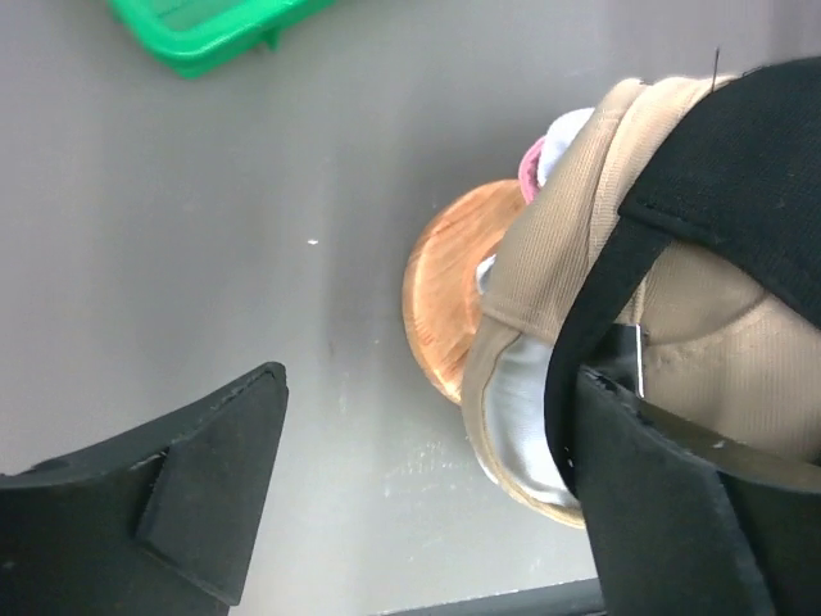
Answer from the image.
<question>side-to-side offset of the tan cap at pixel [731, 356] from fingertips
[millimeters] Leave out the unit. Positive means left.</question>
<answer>-80</answer>
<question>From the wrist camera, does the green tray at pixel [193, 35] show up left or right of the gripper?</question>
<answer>left</answer>
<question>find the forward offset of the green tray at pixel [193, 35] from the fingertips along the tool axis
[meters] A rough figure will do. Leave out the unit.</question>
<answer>0.14</answer>
